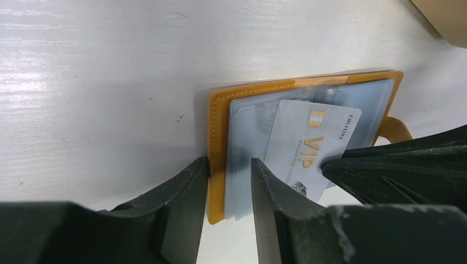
hmm, the tan-orange wallet... left of my hand or right? Answer: right
What lateral offset do the fingertips have to make up to be aligned with the pale VIP credit card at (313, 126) (centimeters)? Answer: right: 5.5 cm
How much more forward travel do the fingers need to be level with the tan-orange wallet (centimeters)? Answer: 4.9 cm
Going 4.5 cm along the direction the fingers point: short of the pale VIP credit card still? Answer: no
